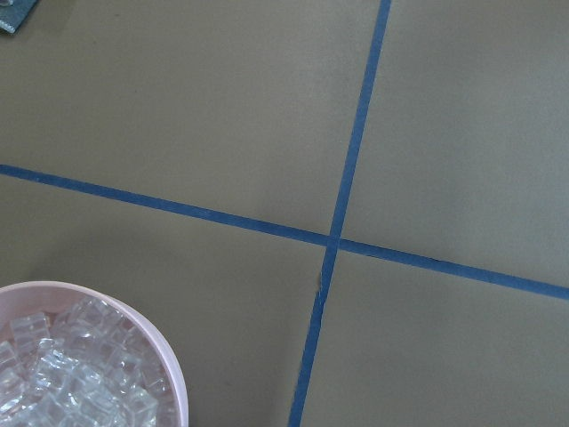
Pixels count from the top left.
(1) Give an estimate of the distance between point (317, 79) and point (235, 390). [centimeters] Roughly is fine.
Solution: 29 cm
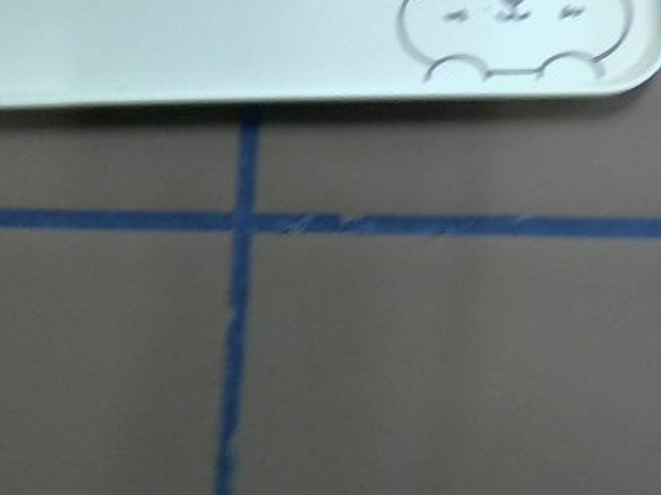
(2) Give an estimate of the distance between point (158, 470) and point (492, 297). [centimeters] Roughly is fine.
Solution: 18 cm
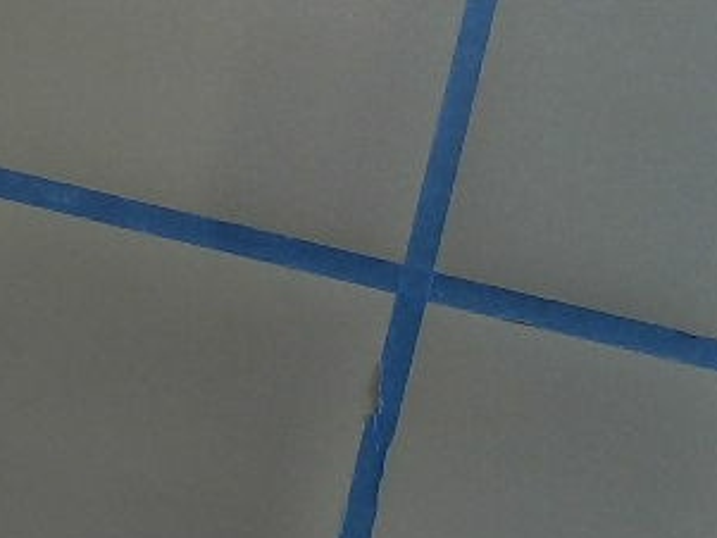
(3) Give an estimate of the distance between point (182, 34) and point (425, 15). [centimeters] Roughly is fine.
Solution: 8 cm
